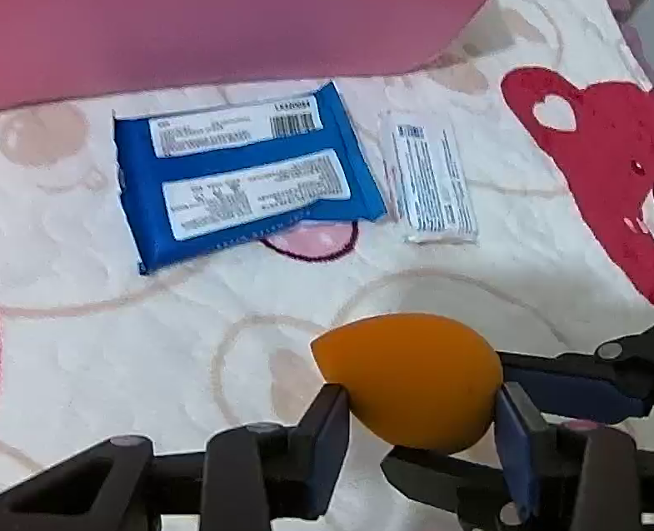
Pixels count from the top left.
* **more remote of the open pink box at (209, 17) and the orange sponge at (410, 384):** the open pink box
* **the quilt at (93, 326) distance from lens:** 0.270m
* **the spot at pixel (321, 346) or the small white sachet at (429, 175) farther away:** the small white sachet at (429, 175)
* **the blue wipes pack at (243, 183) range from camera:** 0.306m
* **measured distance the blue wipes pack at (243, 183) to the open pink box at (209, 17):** 0.084m
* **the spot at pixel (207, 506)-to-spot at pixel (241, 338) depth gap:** 0.212m
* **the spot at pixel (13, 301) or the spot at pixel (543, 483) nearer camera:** the spot at pixel (543, 483)
